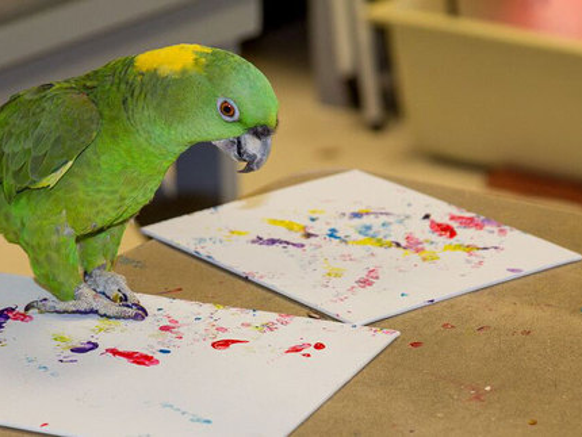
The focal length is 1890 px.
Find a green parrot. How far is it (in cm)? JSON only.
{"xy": [96, 163], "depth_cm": 134.8}
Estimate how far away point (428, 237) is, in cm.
153.3
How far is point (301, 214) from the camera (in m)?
1.588
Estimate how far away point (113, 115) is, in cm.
134.2
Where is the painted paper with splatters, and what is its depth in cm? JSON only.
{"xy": [357, 244], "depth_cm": 152.8}
